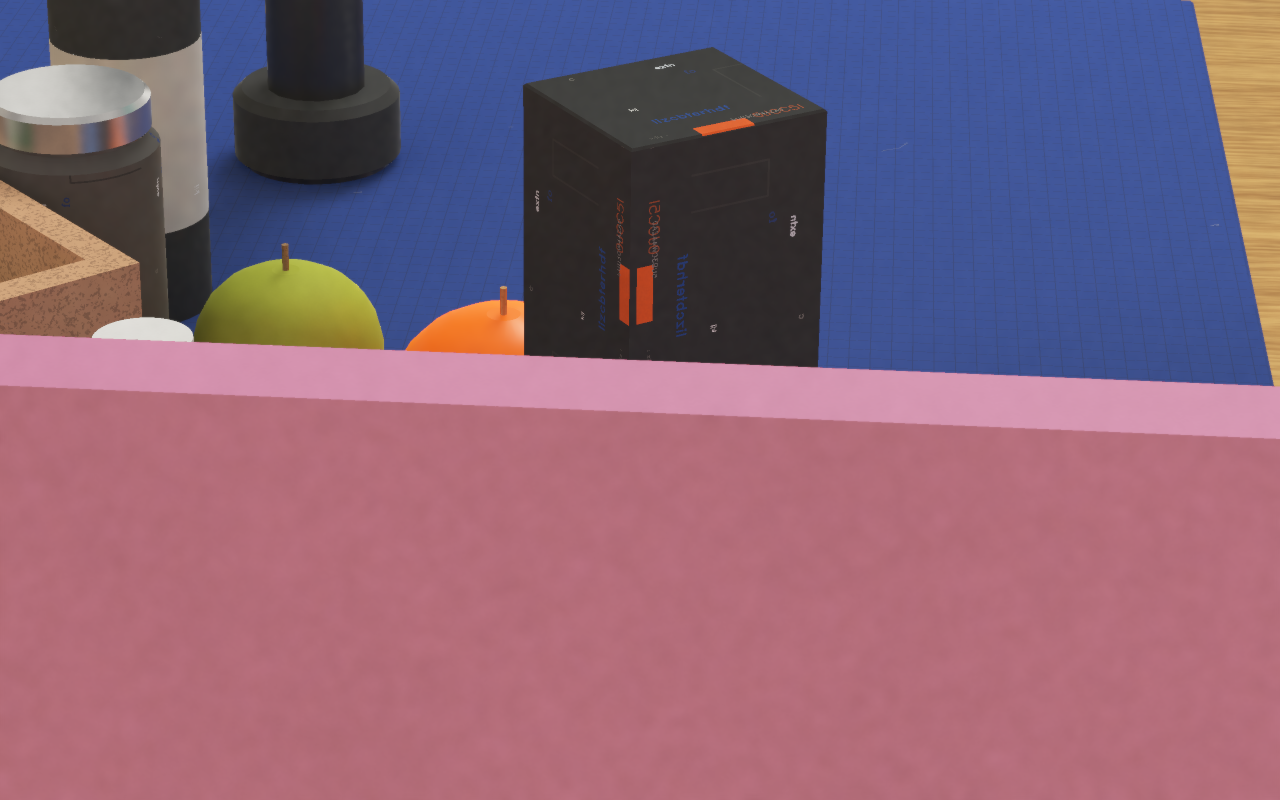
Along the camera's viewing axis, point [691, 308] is 3.7 feet out.
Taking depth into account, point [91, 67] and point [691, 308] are 1.0 feet apart.
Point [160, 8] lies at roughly 4.5 feet from the camera.
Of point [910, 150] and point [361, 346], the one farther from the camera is point [910, 150].
